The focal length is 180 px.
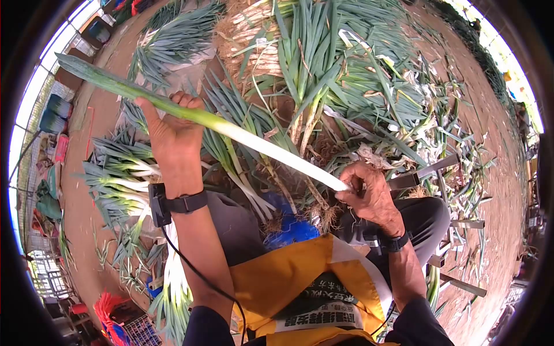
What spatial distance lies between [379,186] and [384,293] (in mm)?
275

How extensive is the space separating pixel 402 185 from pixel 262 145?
20.49 inches

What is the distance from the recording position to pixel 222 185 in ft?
2.65

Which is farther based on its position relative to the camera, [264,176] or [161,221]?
[264,176]

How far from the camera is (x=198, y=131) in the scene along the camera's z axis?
9.47 inches

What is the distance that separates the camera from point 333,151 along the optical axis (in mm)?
798

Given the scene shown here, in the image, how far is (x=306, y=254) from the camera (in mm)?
419

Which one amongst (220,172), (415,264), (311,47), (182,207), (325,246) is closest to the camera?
(182,207)

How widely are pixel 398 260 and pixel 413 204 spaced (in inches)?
7.13

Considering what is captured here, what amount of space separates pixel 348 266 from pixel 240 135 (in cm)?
37.3

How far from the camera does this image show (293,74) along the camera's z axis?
0.68 meters

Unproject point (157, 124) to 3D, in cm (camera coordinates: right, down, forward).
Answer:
(-17.0, -6.9, 19.7)

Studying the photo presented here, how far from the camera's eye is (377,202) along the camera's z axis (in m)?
0.28

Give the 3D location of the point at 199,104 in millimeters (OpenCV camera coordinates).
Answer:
(-123, -105, 237)

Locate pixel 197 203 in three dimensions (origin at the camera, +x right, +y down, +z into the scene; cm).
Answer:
(-11.9, 4.3, 23.5)

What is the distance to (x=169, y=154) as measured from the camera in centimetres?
20.4

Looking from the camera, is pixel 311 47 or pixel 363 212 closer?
pixel 363 212

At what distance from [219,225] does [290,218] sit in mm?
462

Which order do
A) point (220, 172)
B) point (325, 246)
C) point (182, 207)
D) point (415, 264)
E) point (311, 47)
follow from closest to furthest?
point (182, 207) < point (415, 264) < point (325, 246) < point (311, 47) < point (220, 172)

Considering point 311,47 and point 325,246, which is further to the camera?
point 311,47

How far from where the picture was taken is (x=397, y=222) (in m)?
0.27

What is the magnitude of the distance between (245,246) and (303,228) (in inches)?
16.40

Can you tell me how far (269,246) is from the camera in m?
0.73
